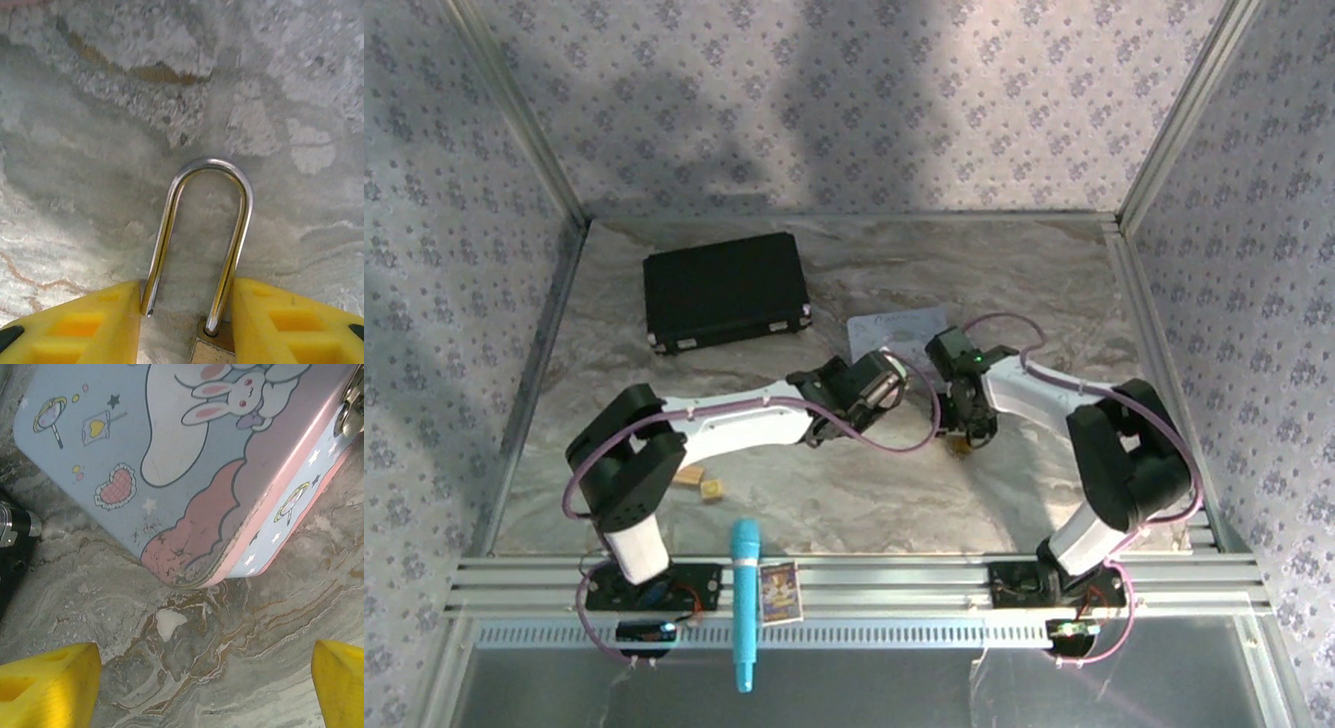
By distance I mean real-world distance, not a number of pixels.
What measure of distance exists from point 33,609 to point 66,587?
4.3cm

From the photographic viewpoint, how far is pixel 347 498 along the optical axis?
0.137 m

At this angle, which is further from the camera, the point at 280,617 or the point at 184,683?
the point at 184,683

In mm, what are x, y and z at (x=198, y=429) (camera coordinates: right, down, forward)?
(5, -38, 96)

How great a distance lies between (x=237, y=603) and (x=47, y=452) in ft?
0.388

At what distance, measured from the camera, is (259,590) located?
0.511 ft

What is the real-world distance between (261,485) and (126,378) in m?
0.069

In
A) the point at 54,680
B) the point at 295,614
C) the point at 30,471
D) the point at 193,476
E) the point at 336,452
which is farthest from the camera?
the point at 30,471

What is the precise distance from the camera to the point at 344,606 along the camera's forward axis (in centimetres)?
13.5

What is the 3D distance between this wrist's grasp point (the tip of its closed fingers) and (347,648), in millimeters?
42

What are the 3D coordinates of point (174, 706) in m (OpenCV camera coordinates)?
(-0.004, 0.096, 0.176)

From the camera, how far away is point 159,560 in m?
0.100

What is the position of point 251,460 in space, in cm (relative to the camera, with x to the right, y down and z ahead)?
(2.0, -2.5, 8.6)

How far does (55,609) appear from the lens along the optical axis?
23.5cm

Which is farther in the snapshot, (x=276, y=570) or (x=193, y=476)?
(x=276, y=570)

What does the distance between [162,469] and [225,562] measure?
38mm

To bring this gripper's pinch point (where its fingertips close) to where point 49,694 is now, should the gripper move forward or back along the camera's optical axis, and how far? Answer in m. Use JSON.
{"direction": "back", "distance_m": 0.025}

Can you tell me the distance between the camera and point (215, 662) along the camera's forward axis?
16.5 cm

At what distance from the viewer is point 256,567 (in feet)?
0.439

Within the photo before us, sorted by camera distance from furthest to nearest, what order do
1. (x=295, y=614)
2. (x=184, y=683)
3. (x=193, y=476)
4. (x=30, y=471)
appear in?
(x=30, y=471)
(x=184, y=683)
(x=295, y=614)
(x=193, y=476)

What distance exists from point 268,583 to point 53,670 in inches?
4.38

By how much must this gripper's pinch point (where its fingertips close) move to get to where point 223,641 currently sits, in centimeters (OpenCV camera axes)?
(1.6, 1.8, 7.1)

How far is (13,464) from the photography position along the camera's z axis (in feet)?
0.911

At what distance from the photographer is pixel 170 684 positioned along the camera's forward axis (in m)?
0.179

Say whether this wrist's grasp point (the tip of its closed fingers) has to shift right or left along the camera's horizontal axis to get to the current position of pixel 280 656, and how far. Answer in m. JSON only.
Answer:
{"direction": "right", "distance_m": 0.043}

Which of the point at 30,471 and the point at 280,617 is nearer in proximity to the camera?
the point at 280,617

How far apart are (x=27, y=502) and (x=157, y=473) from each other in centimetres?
20.4
